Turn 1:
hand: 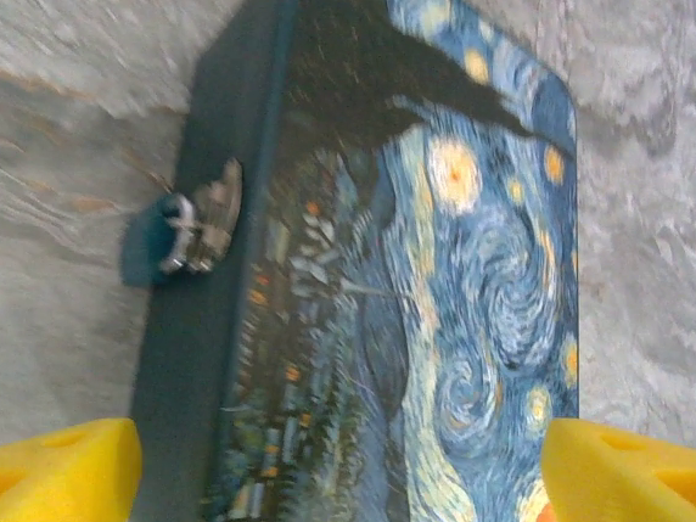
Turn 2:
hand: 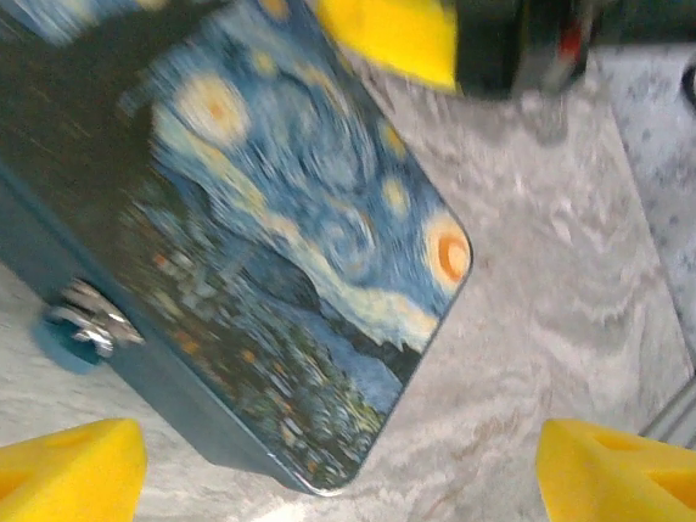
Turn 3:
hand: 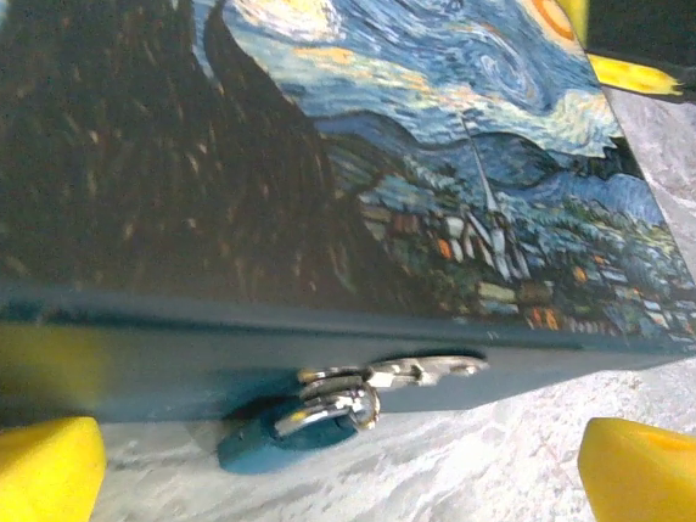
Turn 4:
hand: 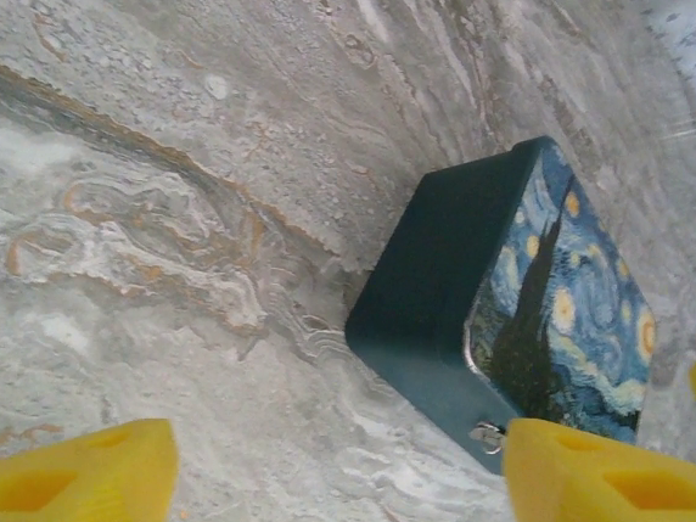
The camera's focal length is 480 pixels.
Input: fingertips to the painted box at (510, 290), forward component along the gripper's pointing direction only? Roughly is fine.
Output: About 11 cm
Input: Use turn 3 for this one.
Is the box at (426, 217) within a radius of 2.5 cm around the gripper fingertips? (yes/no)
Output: No
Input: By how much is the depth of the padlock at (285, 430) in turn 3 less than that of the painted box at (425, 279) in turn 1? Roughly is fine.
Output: 3 cm
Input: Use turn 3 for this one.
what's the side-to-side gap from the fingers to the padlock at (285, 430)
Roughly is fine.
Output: 1 cm to the left
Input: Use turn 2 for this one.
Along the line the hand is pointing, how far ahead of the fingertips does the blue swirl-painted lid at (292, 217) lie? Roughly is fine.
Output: About 7 cm
